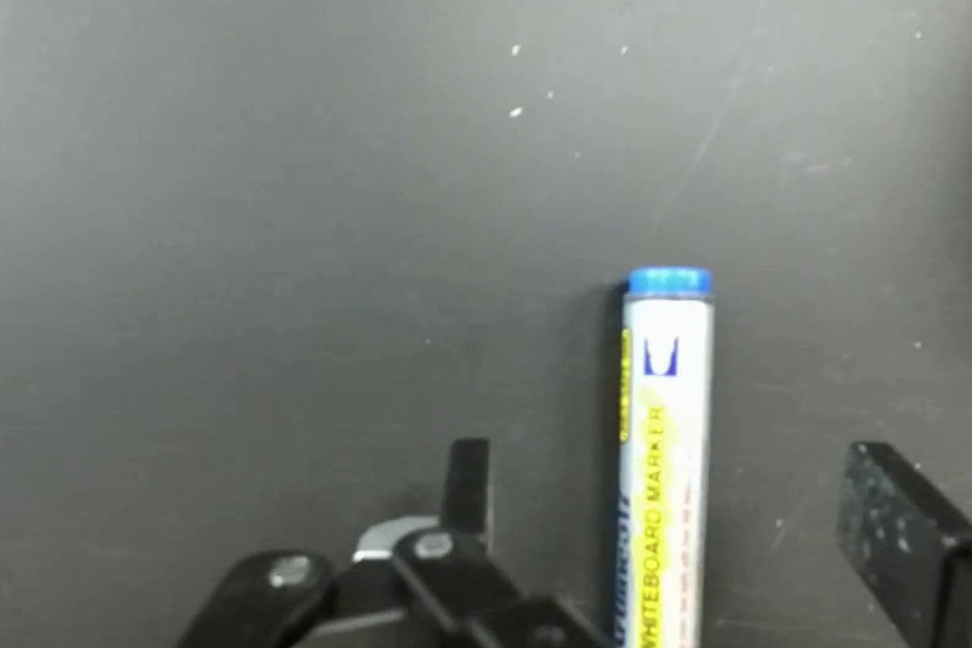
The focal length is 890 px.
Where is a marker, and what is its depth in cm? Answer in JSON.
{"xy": [666, 322], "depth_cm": 17.4}
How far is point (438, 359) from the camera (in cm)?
19.0
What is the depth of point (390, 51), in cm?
18.5
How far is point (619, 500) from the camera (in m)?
0.20
